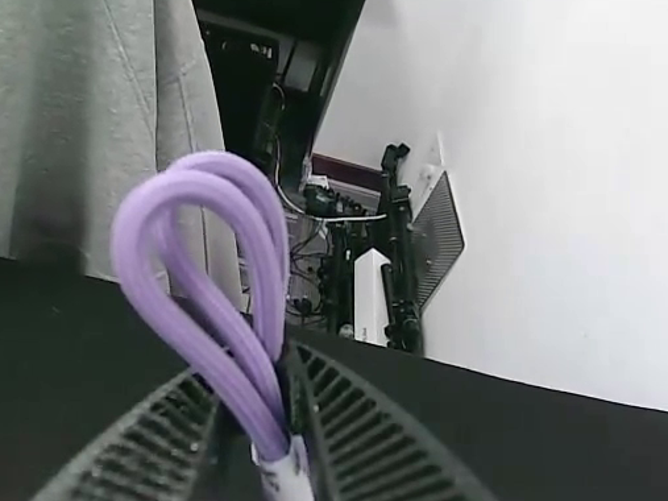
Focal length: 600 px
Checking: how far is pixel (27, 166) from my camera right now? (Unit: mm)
517
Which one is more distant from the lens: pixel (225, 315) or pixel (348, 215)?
pixel (348, 215)
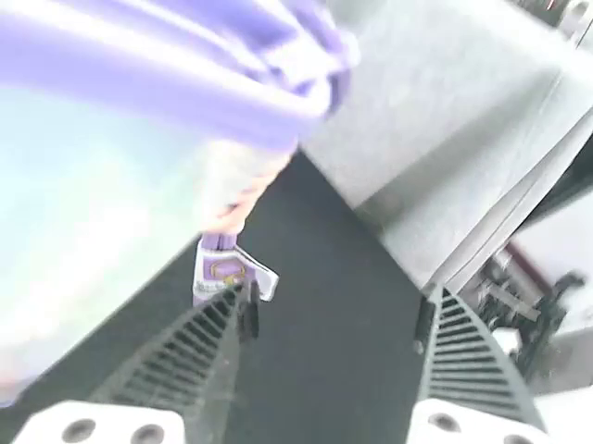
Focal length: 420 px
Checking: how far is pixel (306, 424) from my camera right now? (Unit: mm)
382
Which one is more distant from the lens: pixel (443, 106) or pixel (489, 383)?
pixel (443, 106)
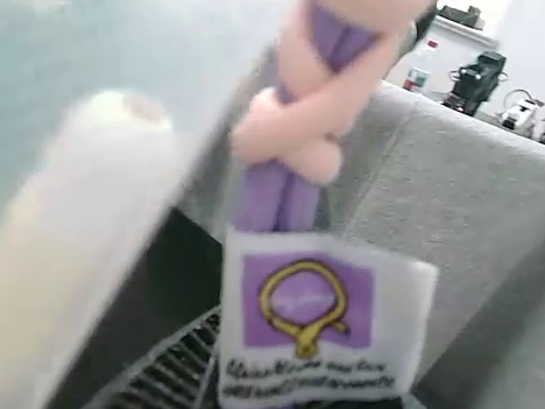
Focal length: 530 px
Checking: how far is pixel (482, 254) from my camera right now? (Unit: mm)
517
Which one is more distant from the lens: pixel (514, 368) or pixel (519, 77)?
pixel (519, 77)
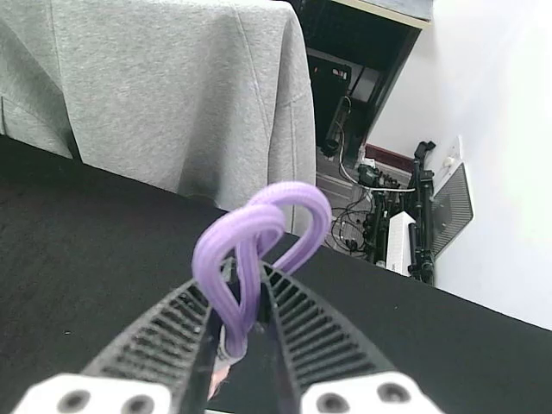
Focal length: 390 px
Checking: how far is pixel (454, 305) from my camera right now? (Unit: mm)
497
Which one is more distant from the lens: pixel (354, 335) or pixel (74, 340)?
pixel (74, 340)
